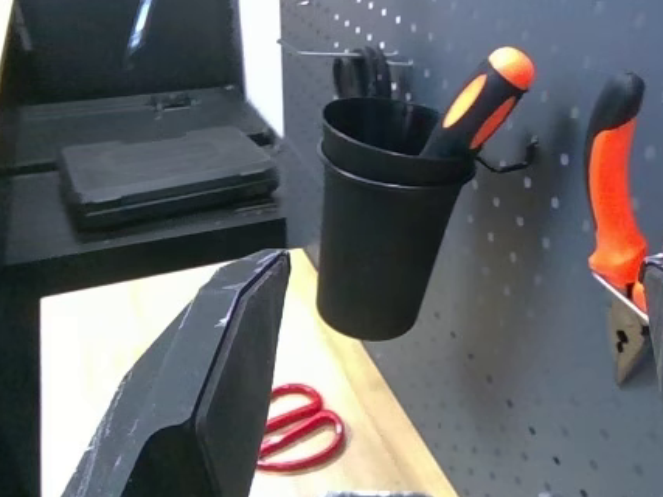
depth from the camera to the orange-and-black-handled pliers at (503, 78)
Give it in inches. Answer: It's 10.6in away.
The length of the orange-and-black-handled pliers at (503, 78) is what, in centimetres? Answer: It's about 5.9cm long.
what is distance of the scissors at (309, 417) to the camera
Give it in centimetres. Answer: I'd say 54.3cm.
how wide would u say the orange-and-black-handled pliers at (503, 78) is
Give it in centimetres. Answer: Maybe 2.4cm.
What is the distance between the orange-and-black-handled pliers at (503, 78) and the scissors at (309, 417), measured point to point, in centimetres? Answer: Close to 37.9cm.
